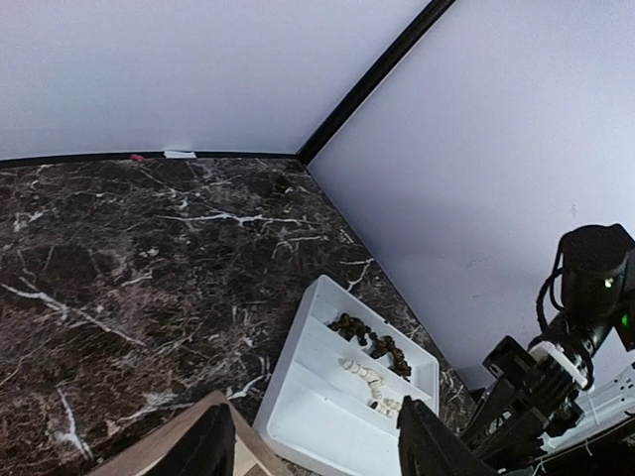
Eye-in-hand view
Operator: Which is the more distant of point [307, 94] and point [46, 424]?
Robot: point [307, 94]
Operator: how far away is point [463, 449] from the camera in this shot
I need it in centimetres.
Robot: 6.2
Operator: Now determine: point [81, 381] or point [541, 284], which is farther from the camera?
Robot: point [541, 284]
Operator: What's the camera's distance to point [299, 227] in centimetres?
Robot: 62.8
